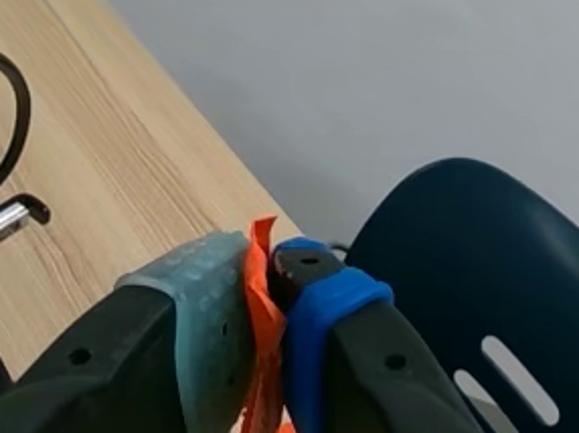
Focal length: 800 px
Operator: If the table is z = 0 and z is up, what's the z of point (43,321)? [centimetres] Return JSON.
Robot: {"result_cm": 0}
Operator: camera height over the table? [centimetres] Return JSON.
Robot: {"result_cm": 45}
